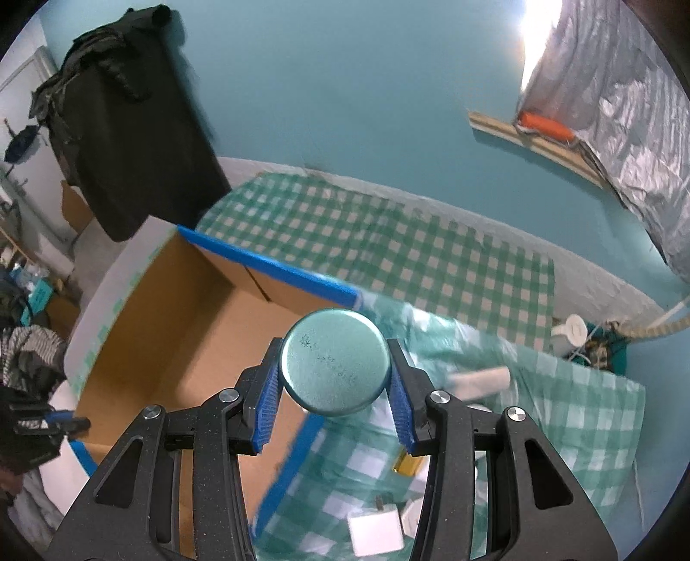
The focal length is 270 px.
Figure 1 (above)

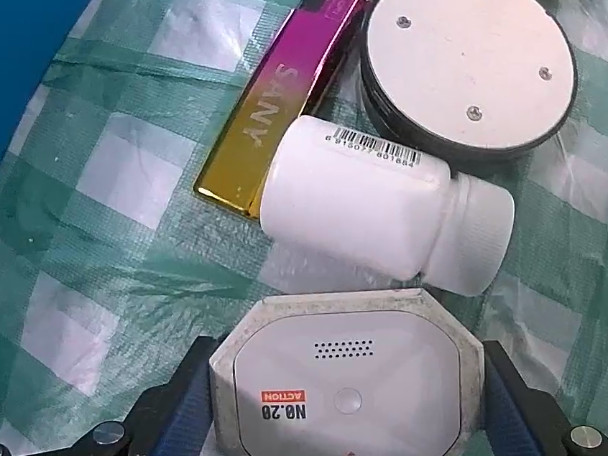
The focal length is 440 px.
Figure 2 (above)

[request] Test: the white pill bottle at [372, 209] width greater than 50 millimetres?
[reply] No.
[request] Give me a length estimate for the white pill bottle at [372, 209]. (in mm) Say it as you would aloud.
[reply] Fifty-eight millimetres.
